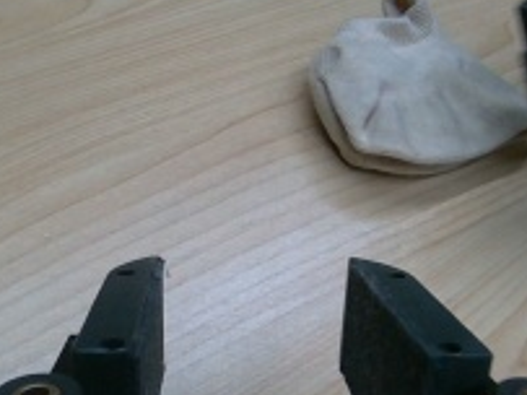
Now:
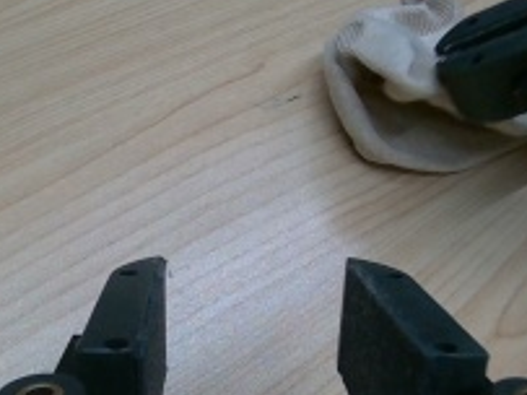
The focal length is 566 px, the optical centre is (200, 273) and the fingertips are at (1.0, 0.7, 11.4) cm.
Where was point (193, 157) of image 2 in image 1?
[238, 175]
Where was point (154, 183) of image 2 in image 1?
[200, 197]
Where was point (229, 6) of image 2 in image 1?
[273, 35]
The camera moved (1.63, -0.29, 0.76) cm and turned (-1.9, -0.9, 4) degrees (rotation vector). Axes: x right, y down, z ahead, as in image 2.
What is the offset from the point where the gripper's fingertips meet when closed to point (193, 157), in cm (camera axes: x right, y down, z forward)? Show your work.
Same point in image 1: (238, 175)
Lens distortion: small
Corrected for the turn = (238, 175) rotated by (1.9, 0.9, -4) degrees = (240, 153)
Shift in x = 240 - 193 = 47 px
Pixels from centre = 240 - 200 = 40 px
Depth = (focal length · move right - pixels from centre · move ahead) / shift = (566 · 1.63 - 40 · 0.76) / 47 = (922.58 - 30.4) / 47 = 892.18 / 47 = 19.0 cm
Right of the camera = (x - centre x) · depth / focal length = (193 - 200) · 19.0 / 566 = -0.2 cm
Down from the camera = (y - centre y) · depth / focal length = (157 - 273) · 19.0 / 566 = -3.9 cm
Offset = (right, down, depth) - fingertips = (-0.2, -3.9, 19.0) - (1.0, 0.7, 11.4) = (-1.2, -4.6, 7.6) cm
Between the fingers? no
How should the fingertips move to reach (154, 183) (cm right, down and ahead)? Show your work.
Same point in image 1: (200, 197)
Lens distortion: small
Corrected for the turn = (200, 197) rotated by (1.9, 0.9, -4) degrees = (203, 178)
Shift in x = 203 - 154 = 49 px
Pixels from centre = 203 - 200 = 3 px
Depth = (focal length · move right - pixels from centre · move ahead) / shift = (566 · 1.63 - 3 · 0.76) / 49 = (922.58 - 2.28) / 49 = 920.3 / 49 = 18.8 cm
Right of the camera = (x - centre x) · depth / focal length = (154 - 200) · 18.8 / 566 = -1.5 cm
Down from the camera = (y - centre y) · depth / focal length = (183 - 273) · 18.8 / 566 = -3.0 cm
Offset = (right, down, depth) - fingertips = (-1.5, -3.0, 18.8) - (1.0, 0.7, 11.4) = (-2.5, -3.7, 7.4) cm
Between the fingers? no
